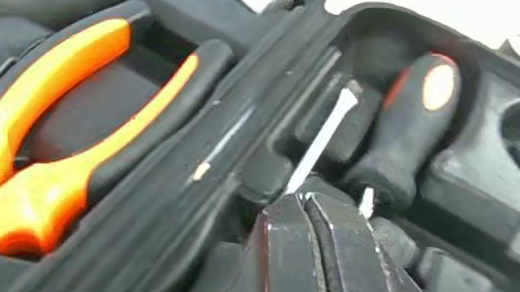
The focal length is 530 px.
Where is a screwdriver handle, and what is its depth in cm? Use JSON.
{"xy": [419, 104], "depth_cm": 19.8}
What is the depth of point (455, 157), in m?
0.189
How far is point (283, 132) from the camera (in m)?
0.180
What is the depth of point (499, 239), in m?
0.179
